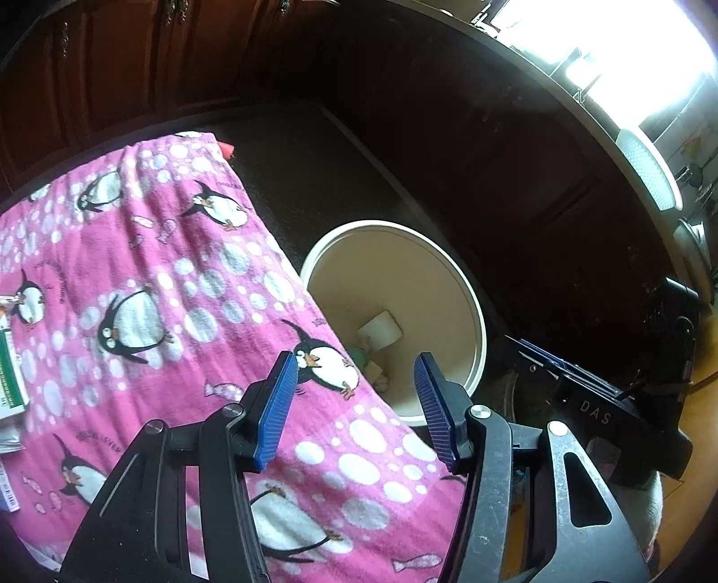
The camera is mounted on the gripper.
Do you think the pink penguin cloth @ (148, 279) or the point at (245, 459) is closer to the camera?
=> point at (245, 459)
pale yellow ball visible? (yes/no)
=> No.
